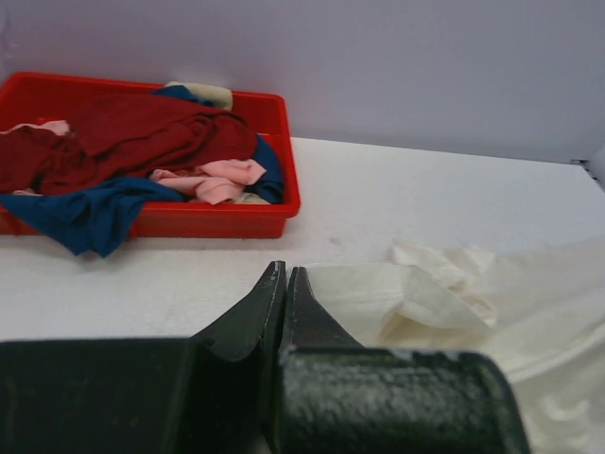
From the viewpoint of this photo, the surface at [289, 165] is 21.3 in away.
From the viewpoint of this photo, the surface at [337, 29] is 23.2 in away.
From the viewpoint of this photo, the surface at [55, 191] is 18.1 in away.
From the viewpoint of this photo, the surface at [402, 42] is 24.2 in away.
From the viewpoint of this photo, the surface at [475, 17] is 23.4 in away.
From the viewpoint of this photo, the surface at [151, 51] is 23.1 in away.
